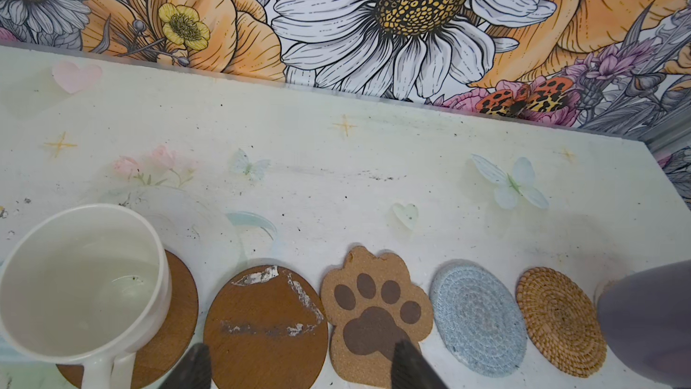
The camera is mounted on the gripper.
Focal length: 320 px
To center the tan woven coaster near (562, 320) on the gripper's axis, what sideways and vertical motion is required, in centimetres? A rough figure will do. right: 29; down: 20
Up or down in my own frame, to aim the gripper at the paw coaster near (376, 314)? down
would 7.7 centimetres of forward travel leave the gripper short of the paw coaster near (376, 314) Yes.
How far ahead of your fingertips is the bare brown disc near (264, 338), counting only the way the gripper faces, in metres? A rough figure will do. 0.12
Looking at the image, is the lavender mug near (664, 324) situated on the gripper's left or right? right
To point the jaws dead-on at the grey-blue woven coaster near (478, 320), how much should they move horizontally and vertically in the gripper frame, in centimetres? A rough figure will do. right: 18; down: 18
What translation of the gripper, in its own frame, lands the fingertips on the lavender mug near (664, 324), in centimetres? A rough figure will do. right: 27; down: 11; forward: 11
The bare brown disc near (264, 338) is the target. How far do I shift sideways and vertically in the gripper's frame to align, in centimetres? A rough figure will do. left: 3; down: 15
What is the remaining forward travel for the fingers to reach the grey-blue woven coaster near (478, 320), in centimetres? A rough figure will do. 17
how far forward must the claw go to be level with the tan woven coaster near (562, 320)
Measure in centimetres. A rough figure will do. 19
